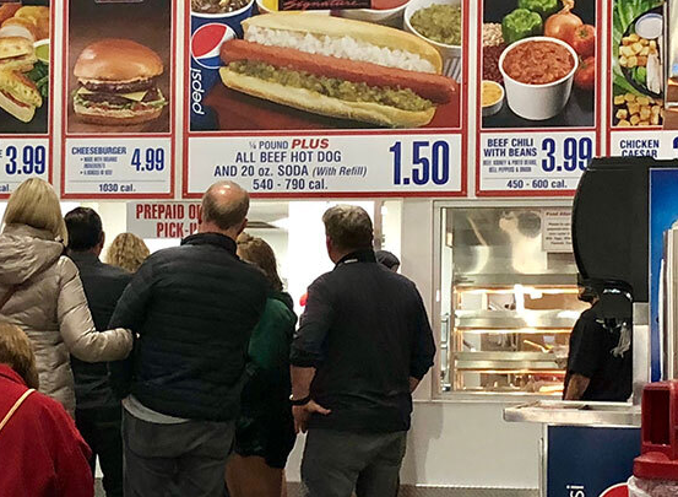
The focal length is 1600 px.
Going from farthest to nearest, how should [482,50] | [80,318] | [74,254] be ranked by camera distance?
[482,50], [74,254], [80,318]

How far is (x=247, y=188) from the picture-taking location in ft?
27.2

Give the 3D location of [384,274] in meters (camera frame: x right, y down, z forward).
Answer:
(0.17, 0.10, 6.23)

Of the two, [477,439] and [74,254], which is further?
[477,439]

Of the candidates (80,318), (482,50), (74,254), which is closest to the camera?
(80,318)

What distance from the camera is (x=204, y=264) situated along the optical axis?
18.8ft

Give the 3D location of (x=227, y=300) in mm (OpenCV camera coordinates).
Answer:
(-398, 184, 5720)

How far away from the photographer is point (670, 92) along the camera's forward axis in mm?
5923

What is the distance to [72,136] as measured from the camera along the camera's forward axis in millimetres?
8370

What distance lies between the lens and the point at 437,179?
8206 millimetres

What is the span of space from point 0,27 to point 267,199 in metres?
1.71

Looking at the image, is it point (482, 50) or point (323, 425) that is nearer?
point (323, 425)

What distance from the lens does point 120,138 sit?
836 centimetres

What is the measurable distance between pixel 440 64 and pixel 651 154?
44.7 inches

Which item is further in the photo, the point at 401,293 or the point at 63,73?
the point at 63,73

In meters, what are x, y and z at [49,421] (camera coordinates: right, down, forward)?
(-0.78, 0.47, 4.27)

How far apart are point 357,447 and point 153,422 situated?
0.87 metres

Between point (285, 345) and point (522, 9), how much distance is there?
2.74 metres

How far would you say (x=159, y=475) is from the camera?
5.69 meters

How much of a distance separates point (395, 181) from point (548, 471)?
8.25ft

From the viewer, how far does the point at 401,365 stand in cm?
621

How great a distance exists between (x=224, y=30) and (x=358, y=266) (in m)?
2.55

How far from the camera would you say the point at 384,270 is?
6.27 m
